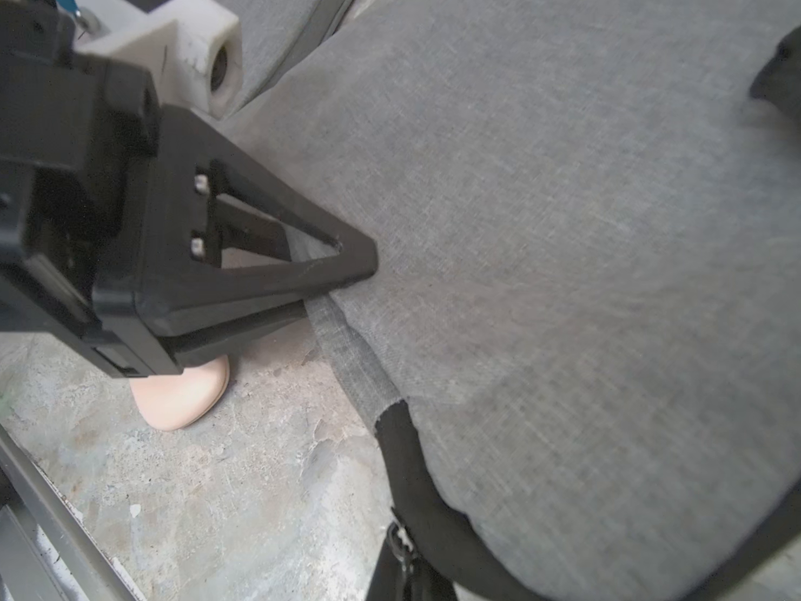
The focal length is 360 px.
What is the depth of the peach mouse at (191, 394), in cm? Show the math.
Real size: about 5.2 cm
Endpoints: (138, 409), (227, 385)
Size in the image = sqrt((227 - 138)^2 + (409 - 385)^2) = 92 px
Depth = focal length * real size / size in the image = 360 * 5.2 / 92 = 20.3 cm
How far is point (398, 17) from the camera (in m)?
0.196
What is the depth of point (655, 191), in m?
0.111
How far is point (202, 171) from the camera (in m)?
0.125
